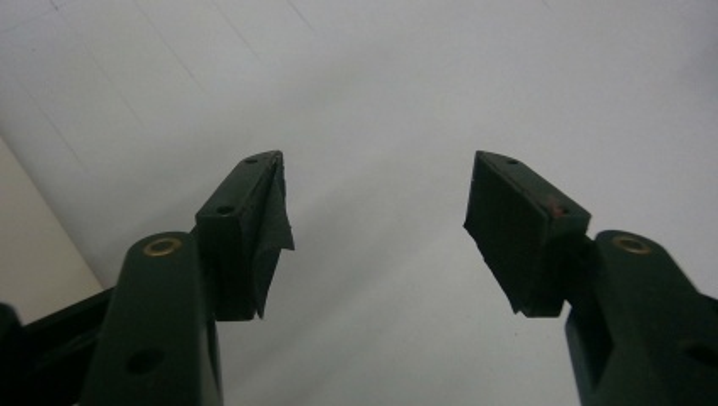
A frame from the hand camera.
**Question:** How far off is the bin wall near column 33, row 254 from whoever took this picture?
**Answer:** About 14.3 centimetres.

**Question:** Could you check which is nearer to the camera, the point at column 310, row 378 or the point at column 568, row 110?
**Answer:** The point at column 310, row 378.

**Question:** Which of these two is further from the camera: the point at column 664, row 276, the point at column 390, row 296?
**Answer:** The point at column 390, row 296.

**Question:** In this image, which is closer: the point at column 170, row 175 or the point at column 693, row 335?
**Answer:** The point at column 693, row 335.

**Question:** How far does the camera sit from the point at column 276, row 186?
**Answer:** About 10.6 centimetres.

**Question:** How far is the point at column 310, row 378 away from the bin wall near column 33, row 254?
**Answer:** About 12.0 centimetres.

